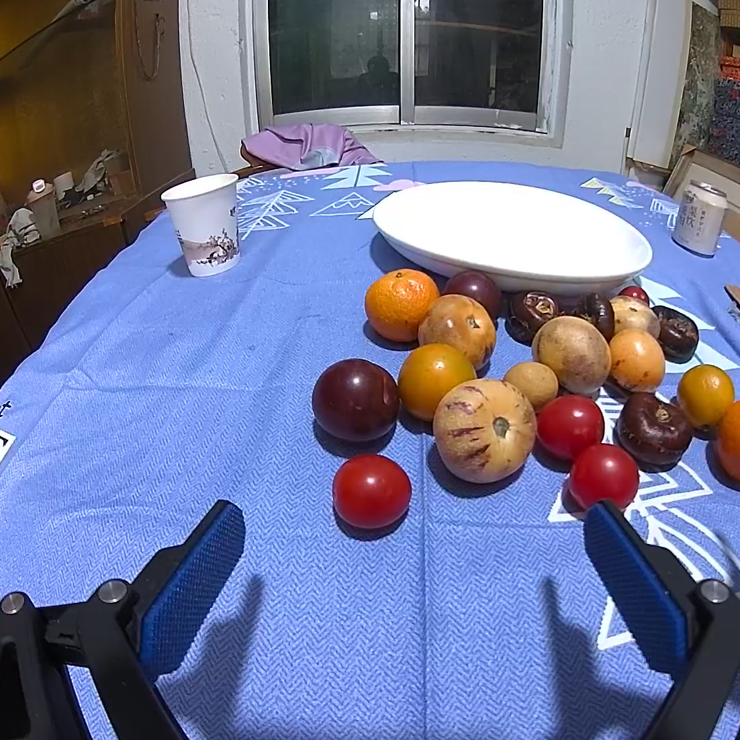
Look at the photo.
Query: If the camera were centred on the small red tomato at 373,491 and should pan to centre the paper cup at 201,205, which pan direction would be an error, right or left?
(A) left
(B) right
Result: B
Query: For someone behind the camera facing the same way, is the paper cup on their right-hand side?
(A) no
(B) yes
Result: A
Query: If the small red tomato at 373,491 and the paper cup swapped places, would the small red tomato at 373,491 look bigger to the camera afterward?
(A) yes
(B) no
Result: B
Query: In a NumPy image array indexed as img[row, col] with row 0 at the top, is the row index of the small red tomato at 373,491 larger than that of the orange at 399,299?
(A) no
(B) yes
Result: B
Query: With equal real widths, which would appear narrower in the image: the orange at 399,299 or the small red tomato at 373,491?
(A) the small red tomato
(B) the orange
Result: B
